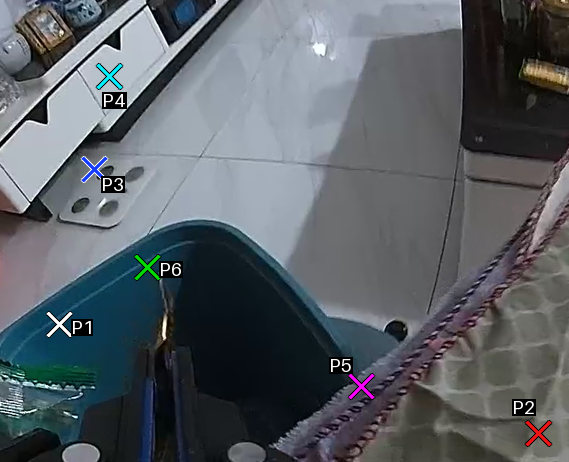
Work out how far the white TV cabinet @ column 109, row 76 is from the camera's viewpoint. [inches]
61in from the camera.
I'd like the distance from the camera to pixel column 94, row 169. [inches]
62in, roughly.
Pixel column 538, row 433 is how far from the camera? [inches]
About 4in.
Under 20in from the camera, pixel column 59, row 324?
Yes
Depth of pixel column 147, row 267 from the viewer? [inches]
Roughly 12in from the viewpoint.
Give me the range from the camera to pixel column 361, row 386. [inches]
Roughly 5in.
